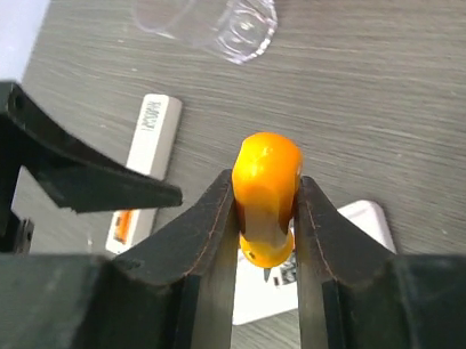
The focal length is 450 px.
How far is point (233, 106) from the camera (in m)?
0.38
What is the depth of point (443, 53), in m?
0.28
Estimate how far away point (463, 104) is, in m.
0.26
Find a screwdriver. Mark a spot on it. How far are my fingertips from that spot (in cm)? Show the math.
Where the fingertips would meet: pixel (266, 183), depth ≈ 14.9 cm
Screwdriver: pixel (266, 170), depth ≈ 10.6 cm
Ahead = object depth − fingertip depth = 10.6 − 14.9 = -4.3 cm
Right of the fingertips ≈ 0.1 cm
Down from the fingertips ≈ -0.8 cm
Distance = √(ahead² + right² + down²) = √((-4.3)² + 0.1² + (-0.8)²) = 4.4 cm
